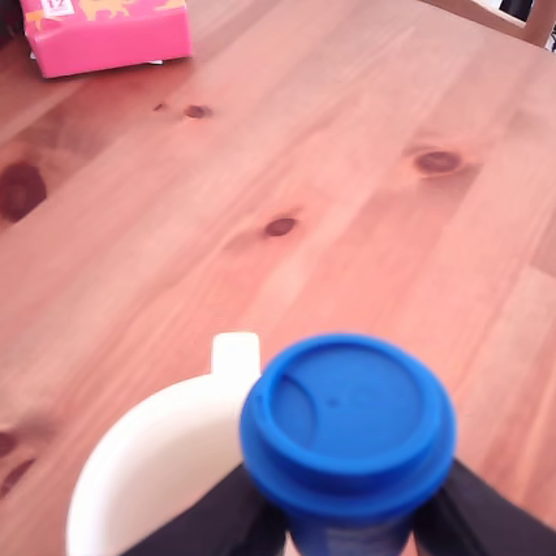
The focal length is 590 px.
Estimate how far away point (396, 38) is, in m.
0.408
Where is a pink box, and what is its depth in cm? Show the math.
Pixel: (76, 35)
Edges: (29, 39), (190, 39)
Apparent size = 190 − 29 = 161 px
Physical size ≈ 8.9 cm
Distance from the camera = focal length × physical size ÷ apparent size = 590 × 8.9 ÷ 161 = 32.6 cm
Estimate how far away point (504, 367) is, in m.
0.273
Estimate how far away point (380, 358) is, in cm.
9.8
